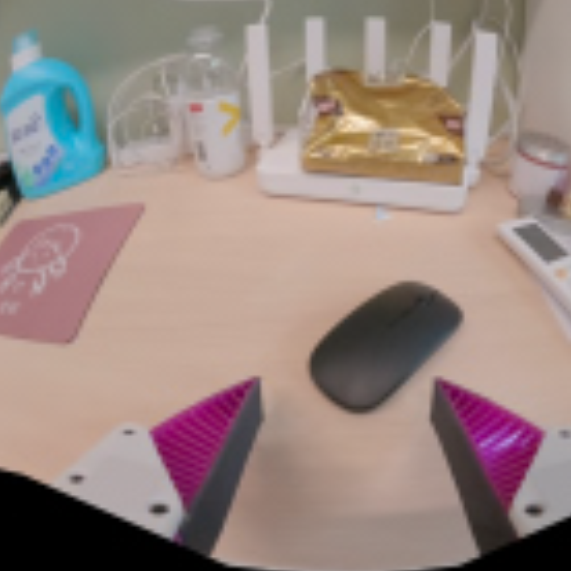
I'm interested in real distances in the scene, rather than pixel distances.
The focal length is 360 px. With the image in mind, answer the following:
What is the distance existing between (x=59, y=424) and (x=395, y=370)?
0.770 ft

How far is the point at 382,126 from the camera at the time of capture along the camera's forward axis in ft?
1.00

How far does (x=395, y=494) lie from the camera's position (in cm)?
16.0

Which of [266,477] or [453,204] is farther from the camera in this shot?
[453,204]

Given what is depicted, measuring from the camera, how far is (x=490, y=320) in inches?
9.13

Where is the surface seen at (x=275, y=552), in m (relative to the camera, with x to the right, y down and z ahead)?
(-0.012, 0.136, 0.145)

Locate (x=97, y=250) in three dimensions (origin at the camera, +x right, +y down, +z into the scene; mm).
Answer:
(-205, -32, 350)

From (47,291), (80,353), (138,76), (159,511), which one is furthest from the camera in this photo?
(138,76)

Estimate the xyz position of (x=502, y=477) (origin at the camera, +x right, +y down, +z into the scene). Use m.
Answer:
(0.056, 0.056, 0.076)

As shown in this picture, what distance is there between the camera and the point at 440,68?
0.34 meters

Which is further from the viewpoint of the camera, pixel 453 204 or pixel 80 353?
pixel 453 204

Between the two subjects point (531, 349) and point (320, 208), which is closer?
point (531, 349)

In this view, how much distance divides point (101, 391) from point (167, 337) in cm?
6.7

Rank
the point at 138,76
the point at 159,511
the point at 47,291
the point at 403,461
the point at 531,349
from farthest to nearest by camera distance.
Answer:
the point at 138,76 > the point at 47,291 > the point at 531,349 > the point at 403,461 > the point at 159,511

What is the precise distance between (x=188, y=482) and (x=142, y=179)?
1.500 ft

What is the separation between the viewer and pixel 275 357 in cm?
23.7

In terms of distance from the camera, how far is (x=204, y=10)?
0.39 m

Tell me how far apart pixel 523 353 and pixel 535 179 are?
0.21 meters

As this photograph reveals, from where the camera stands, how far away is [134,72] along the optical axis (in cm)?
46.4

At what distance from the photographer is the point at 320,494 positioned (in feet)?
0.55

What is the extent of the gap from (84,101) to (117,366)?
1.405ft

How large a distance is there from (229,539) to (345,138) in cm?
33.0

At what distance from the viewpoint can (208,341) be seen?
0.25 metres
